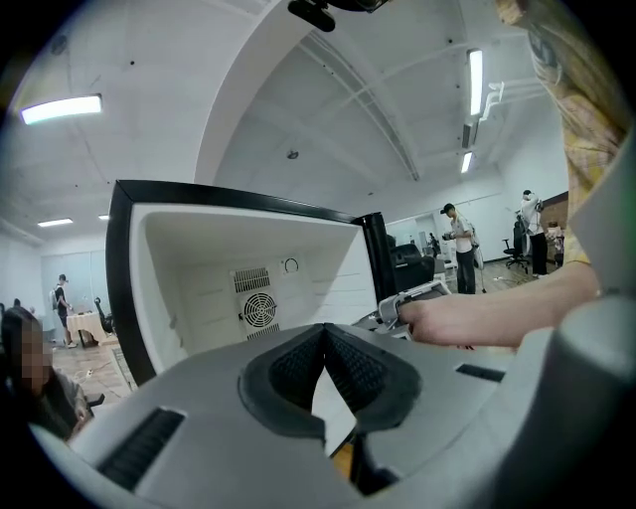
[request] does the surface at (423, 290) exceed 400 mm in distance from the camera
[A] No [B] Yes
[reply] [A]
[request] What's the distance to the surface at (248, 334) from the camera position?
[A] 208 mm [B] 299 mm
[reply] [B]
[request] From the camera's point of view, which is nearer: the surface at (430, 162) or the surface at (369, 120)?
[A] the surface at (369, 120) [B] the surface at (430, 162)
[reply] [A]
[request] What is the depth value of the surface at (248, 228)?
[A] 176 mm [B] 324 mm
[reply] [A]
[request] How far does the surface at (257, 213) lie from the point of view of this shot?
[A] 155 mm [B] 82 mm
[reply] [A]
